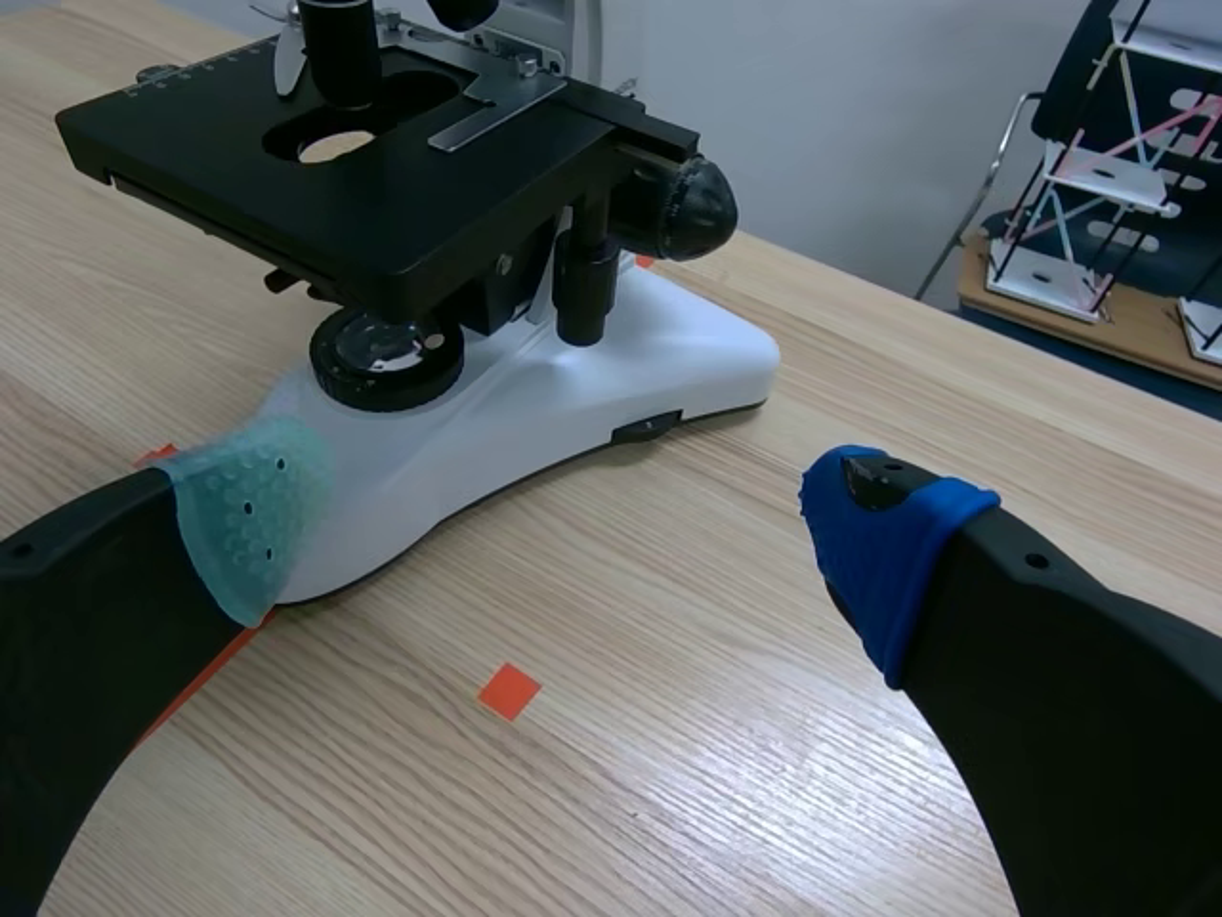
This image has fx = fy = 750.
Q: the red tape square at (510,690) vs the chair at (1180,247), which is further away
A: The chair
